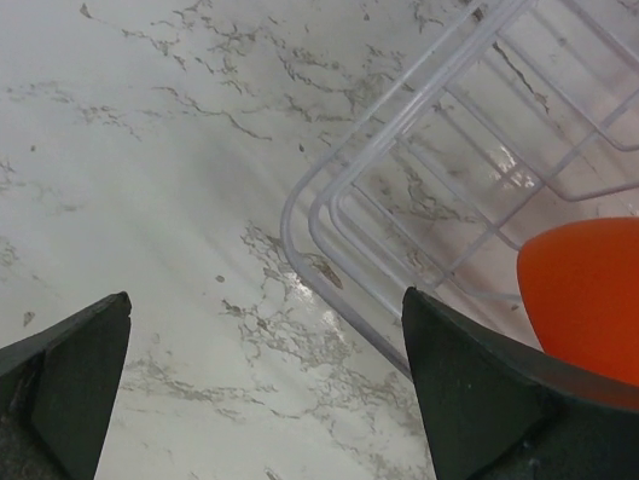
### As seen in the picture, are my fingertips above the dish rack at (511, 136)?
no

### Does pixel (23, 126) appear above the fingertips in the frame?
yes

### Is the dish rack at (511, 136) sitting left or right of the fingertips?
right

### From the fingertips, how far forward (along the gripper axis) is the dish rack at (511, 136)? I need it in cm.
10.8

